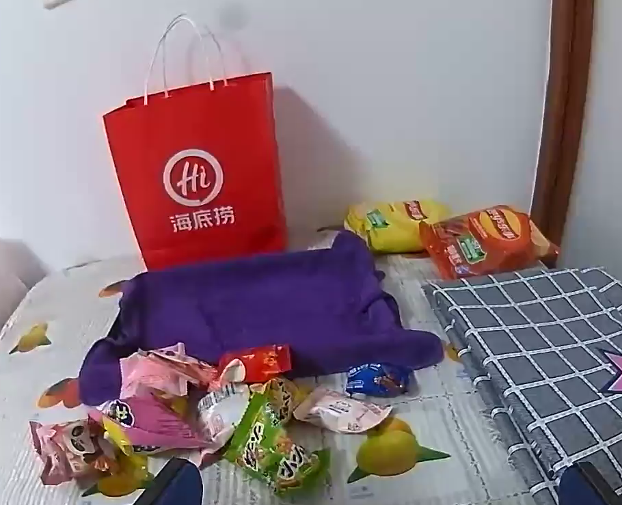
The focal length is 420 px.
(1) How far is the spot at 248,361 from me, looking through this camera? (Unit: inches)
Solution: Approximately 14.0 inches.
(2) I need to know if the spot at 303,411 is closer than 10 inches to the camera. Return a boolean.
Solution: false
(3) If I'm looking through this camera, how far away is the spot at 569,9? (Unit: inches)
Solution: Around 20.5 inches.
(4) How far is the spot at 599,452 located from the spot at 248,361? (Unit: inches)
Solution: roughly 12.0 inches
